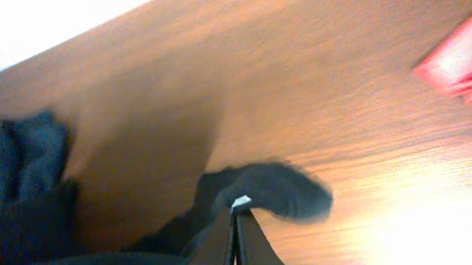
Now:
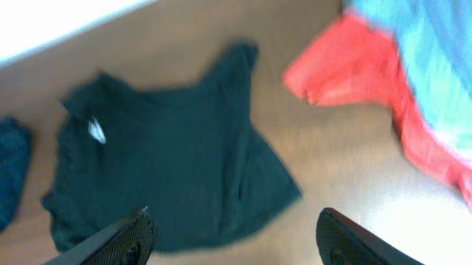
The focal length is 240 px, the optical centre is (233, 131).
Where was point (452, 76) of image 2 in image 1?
out of view
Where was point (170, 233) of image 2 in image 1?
out of view
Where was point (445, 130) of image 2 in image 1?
out of view
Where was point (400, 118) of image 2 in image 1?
out of view
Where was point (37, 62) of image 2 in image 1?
[79, 46]
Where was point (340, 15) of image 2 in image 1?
out of view
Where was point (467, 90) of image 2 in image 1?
out of view
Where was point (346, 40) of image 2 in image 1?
out of view
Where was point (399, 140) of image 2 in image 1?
out of view
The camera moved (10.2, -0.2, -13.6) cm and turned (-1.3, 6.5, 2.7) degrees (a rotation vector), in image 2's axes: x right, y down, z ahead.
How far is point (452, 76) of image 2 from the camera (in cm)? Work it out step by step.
Match in image 1: out of view, so can't triangulate
Depth ≈ 38.3 cm
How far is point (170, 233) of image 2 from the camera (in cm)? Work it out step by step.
Match in image 1: out of view, so can't triangulate
Depth ≈ 44.8 cm
